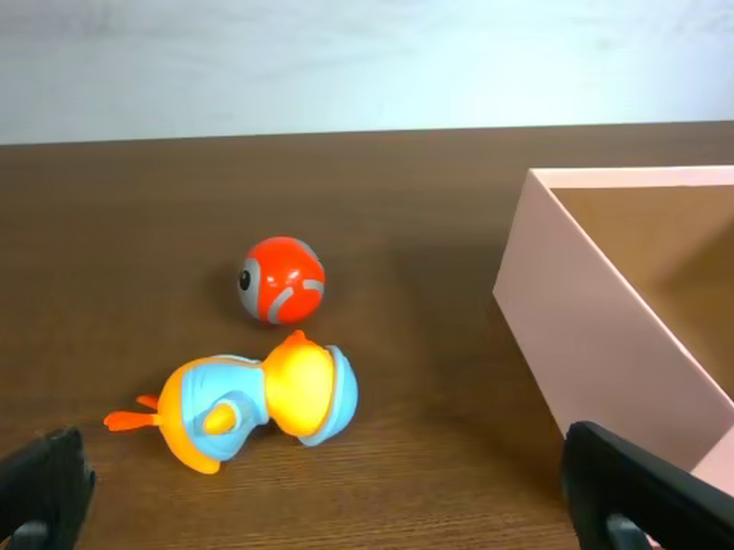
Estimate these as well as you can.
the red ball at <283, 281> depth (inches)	12
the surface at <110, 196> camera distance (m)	0.47
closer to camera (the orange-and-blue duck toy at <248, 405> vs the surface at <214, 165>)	orange-and-blue duck toy at <248, 405>
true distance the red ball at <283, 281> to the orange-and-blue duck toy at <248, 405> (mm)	92
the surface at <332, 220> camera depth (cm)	45
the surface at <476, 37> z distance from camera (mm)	584
